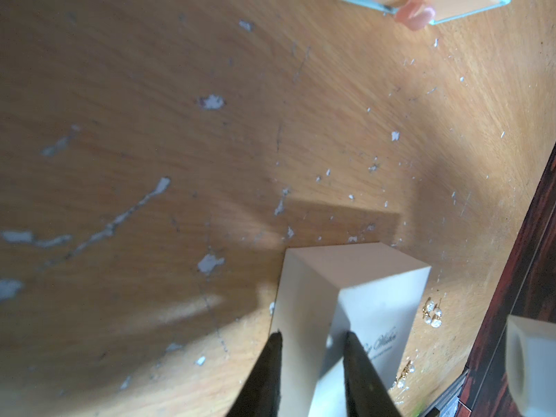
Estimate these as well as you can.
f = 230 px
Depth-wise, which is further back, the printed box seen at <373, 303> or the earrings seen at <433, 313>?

The earrings.

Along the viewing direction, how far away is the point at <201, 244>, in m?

Approximately 0.088 metres.

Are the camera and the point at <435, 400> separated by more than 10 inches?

Yep.

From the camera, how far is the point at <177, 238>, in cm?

Approximately 8.3 centimetres.

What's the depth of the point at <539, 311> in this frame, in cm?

Approximately 44.4 centimetres.

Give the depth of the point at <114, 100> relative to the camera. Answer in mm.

Approximately 66 millimetres.

